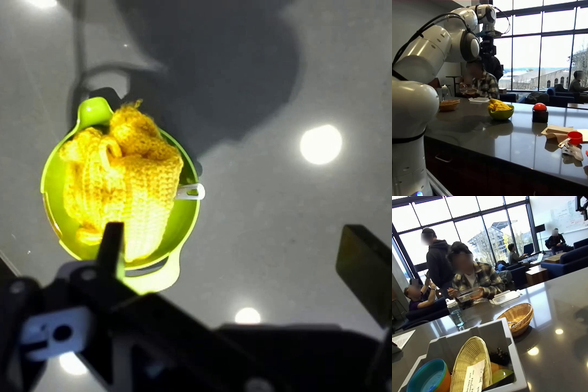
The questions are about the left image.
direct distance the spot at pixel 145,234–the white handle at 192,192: 7 cm
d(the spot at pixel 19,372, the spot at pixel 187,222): 40 cm
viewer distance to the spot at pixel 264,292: 60 cm
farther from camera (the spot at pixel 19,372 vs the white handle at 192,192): the white handle at 192,192
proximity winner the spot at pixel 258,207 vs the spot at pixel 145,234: the spot at pixel 145,234
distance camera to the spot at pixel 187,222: 48 cm
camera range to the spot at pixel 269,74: 53 cm
